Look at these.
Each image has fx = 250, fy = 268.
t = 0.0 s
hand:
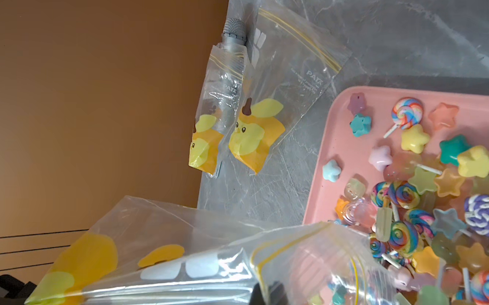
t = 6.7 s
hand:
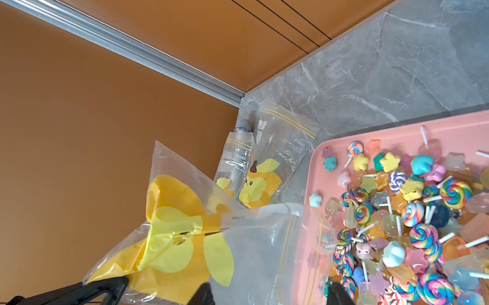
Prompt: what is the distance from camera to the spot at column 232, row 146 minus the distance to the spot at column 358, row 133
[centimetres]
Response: 19.1 centimeters.

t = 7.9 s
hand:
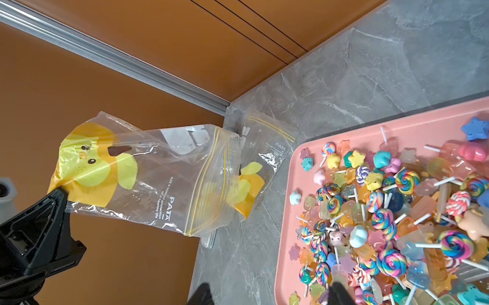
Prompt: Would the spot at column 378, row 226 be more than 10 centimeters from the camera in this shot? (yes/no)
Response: Yes.

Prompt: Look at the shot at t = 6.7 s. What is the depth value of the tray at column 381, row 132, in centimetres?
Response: 32.2 centimeters.

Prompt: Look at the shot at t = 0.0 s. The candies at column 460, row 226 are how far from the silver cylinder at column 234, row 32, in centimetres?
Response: 44.0 centimeters.

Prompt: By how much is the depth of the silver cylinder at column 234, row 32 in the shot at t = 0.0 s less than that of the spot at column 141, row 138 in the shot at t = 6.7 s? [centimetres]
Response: 24.6 centimeters.

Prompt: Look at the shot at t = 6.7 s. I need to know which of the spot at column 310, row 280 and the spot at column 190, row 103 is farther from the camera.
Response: The spot at column 190, row 103.

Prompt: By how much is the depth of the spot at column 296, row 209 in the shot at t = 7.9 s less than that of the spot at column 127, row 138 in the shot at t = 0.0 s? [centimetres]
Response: 16.9 centimeters.

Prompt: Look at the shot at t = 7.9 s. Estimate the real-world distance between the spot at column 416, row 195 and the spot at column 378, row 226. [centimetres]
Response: 5.3 centimeters.

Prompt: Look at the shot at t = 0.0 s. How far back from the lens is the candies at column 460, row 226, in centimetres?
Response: 16.5 centimeters.

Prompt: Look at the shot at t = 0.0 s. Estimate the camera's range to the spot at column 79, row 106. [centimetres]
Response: 55.0 centimeters.

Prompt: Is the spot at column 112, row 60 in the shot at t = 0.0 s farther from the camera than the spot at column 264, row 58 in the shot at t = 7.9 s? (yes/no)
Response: No.

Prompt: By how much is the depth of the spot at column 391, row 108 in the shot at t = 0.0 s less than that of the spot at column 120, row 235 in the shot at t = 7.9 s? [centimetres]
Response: 47.5 centimeters.

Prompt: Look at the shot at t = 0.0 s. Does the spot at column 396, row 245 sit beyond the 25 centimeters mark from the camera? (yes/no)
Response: No.

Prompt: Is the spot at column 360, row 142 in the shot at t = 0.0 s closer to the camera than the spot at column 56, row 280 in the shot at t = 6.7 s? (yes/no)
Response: Yes.

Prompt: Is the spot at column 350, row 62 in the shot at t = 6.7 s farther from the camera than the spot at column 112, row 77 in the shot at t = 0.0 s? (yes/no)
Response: No.

